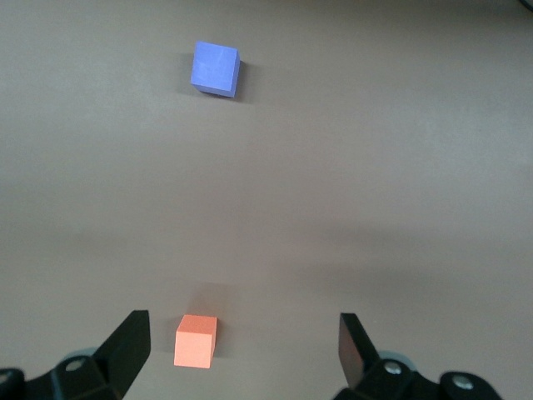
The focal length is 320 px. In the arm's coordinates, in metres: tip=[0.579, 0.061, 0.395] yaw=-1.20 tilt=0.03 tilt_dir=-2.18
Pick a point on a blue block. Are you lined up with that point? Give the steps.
Blue block: at (215, 64)
Spot straight below the gripper: (256, 204)
Gap right in the image ≈ -0.056 m
Gap up in the image ≈ 0.214 m
Image right, in the arm's axes = (cos(yaw), sin(yaw)) = (cos(-1.20), sin(-1.20)) = (0.362, -0.932)
Image up, in the arm's axes = (-sin(yaw), cos(yaw)) = (0.932, 0.362)
Move = gap right · image right + gap up · image up = -0.056 · (0.362, -0.932) + 0.214 · (0.932, 0.362) = (0.179, 0.130) m
Goal = tip + move = (0.579, 0.061) + (0.179, 0.130) = (0.758, 0.191) m
Length of the move = √(0.179² + 0.130²) = 0.221 m
Lined up (within 0.02 m)? 0.221 ≥ 0.02, so no
